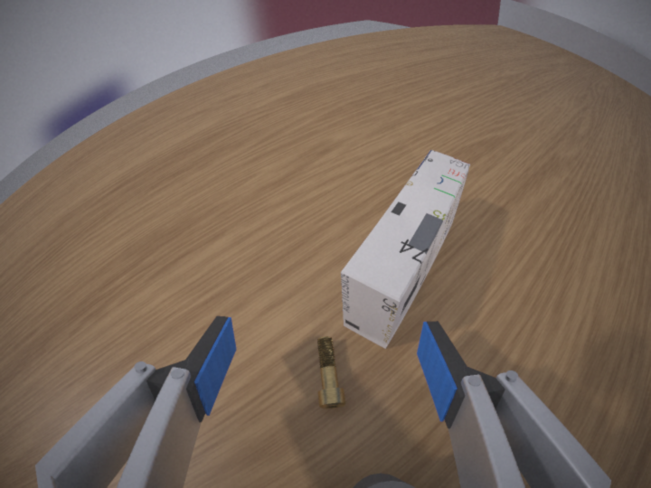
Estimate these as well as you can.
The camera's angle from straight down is 40°.
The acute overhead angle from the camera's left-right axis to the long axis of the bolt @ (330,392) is 84°.
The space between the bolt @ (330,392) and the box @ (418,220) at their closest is 1.1 cm.
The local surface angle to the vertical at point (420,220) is 90°.
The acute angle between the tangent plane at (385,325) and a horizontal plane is 90°.
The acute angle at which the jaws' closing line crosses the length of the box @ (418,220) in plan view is 57°.
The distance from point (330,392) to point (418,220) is 8.6 cm.
